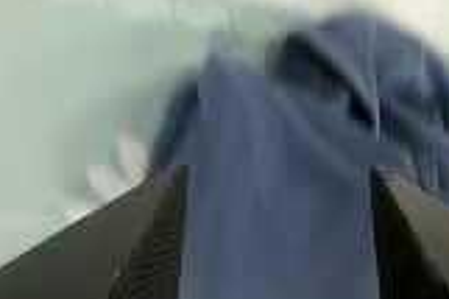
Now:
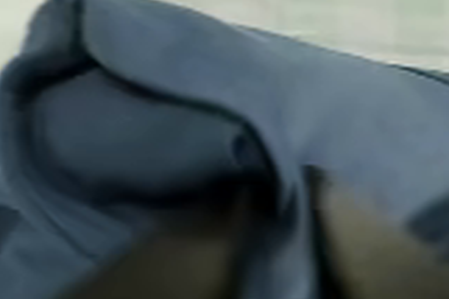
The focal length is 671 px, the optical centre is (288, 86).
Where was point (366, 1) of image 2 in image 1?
out of view
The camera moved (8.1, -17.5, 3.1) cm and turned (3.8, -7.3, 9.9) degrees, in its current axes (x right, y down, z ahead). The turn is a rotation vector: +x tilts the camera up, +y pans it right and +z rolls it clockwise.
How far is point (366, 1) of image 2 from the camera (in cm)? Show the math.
Match in image 1: out of view, so can't triangulate
Estimated depth ≈ 37.8 cm
